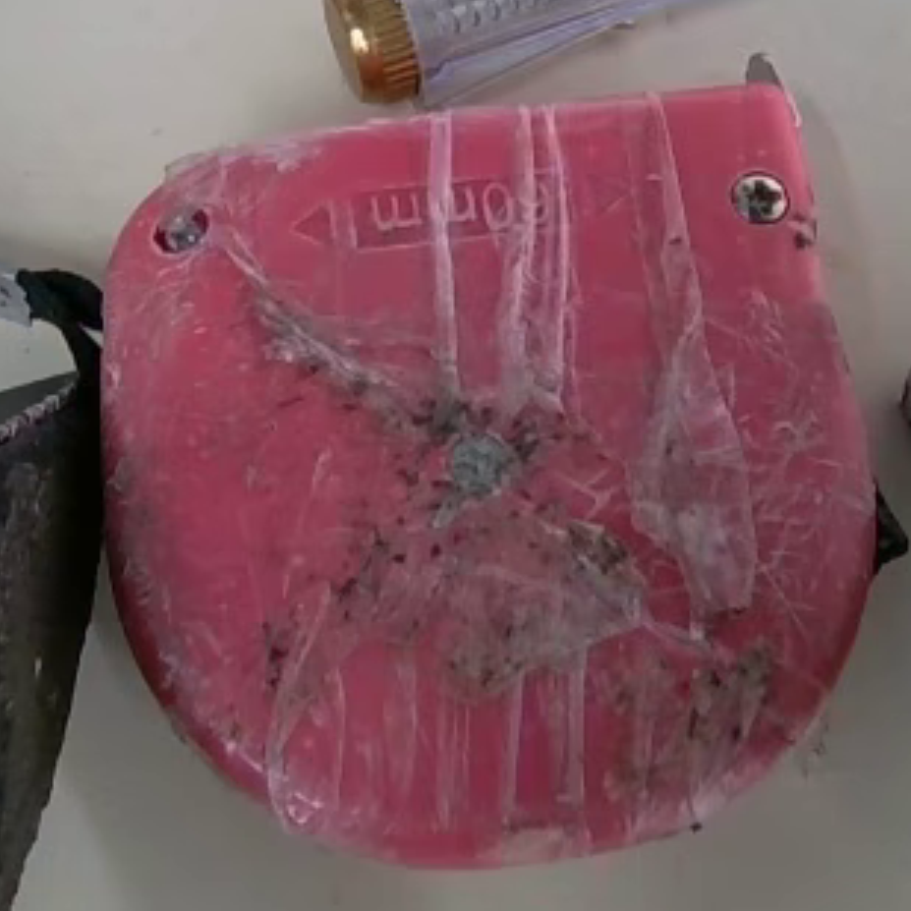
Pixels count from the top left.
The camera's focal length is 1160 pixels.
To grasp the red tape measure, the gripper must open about 5.6 centimeters.
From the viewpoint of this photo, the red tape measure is 8.3 centimeters away.
